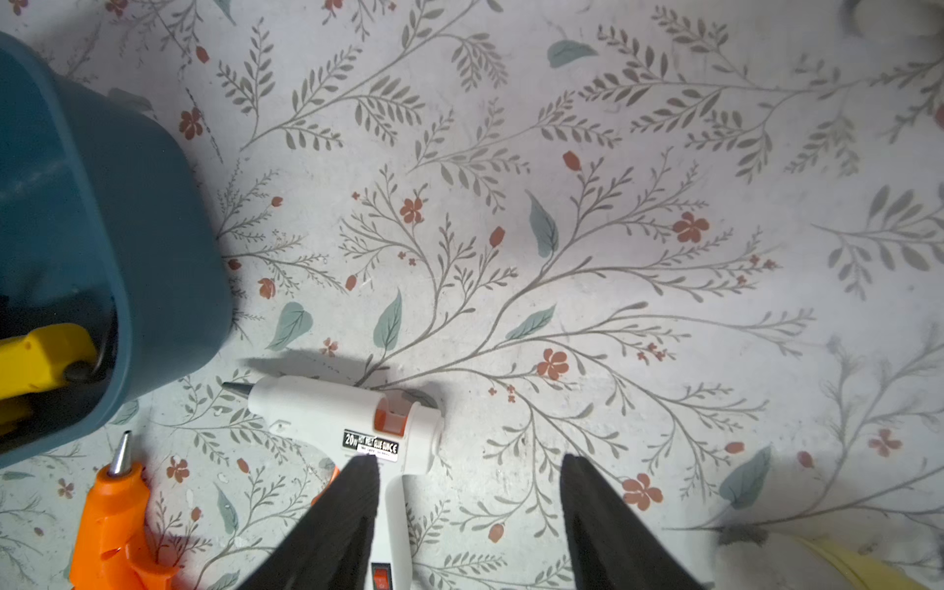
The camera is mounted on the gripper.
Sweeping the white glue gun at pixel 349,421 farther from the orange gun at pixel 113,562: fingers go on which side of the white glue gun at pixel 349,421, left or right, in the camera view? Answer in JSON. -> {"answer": "left"}
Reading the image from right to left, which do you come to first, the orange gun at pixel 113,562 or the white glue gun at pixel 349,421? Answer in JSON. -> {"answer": "the white glue gun"}
